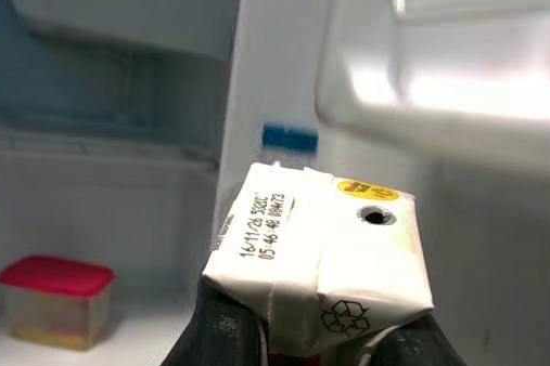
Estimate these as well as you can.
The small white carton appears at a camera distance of 7.2 centimetres.
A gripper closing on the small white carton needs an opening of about 3.6 centimetres.
